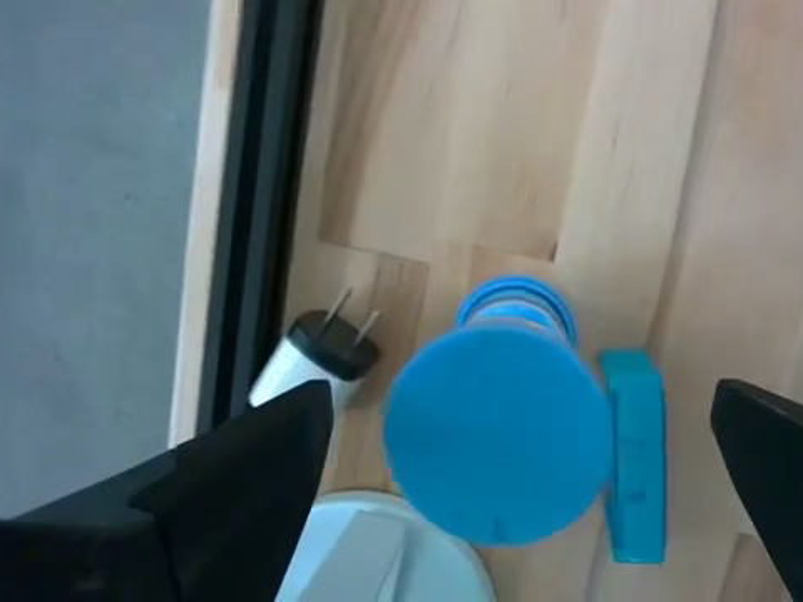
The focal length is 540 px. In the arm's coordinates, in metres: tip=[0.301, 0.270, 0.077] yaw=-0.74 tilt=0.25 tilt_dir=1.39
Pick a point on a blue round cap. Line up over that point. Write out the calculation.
Blue round cap: pixel (496, 432)
Spot straight below the gripper: (526, 400)
Error right in the image ≈ -0.004 m
Error up in the image ≈ -0.003 m
Image right, in the arm's axes = (cos(yaw), sin(yaw)) = (cos(-0.74), sin(-0.74)) = (0.738, -0.674)
Image up, in the arm's axes = (-sin(yaw), cos(yaw)) = (0.674, 0.738)
Move = error right × image right + error up × image up = -0.004 × (0.738, -0.674) + (-0.003) × (0.674, 0.738) = (-0.005, 0.000) m
Target = tip + move = (0.301, 0.270) + (-0.005, 0.000) = (0.296, 0.270) m
Distance to move = √((-0.005)² + 0.000²) = 0.005 m
Lined up already (within 0.02 m)? 0.005 < 0.02, so yes
